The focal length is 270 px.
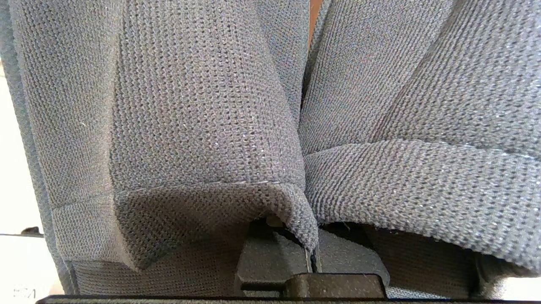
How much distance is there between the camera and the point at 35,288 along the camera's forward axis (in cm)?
36.8

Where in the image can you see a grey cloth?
(203,126)
